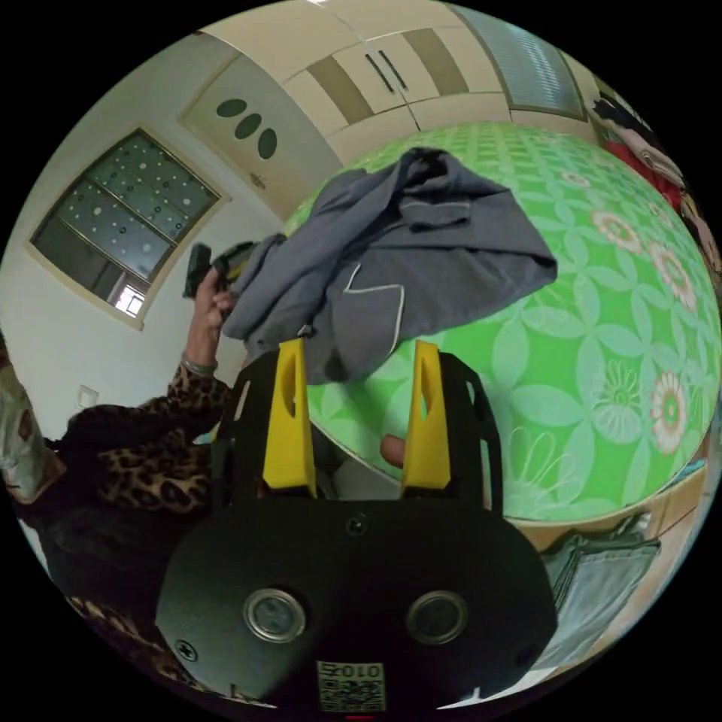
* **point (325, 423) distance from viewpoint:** 9.7 inches
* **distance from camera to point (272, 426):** 2.9 inches
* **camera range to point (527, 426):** 5.7 inches
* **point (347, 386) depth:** 9.7 inches
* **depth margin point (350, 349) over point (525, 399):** 3.6 inches
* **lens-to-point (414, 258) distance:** 9.5 inches
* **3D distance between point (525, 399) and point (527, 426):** 0.9 inches
